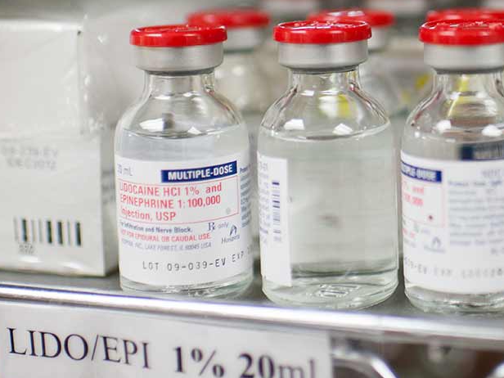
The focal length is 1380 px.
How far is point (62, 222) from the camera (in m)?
0.32
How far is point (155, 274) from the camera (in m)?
0.30
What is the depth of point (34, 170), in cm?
32.3
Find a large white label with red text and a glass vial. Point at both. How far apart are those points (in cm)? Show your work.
Large white label with red text: pixel (183, 219), depth ≈ 29.4 cm
Glass vial: pixel (472, 177), depth ≈ 28.2 cm
Gap in the image plane ≈ 6.2 cm
Depth gap = 29.4 - 28.2 = 1.2 cm
Total distance = √(gap in the image plane² + depth gap²) = √(6.2² + 1.2²) = 6.3 cm
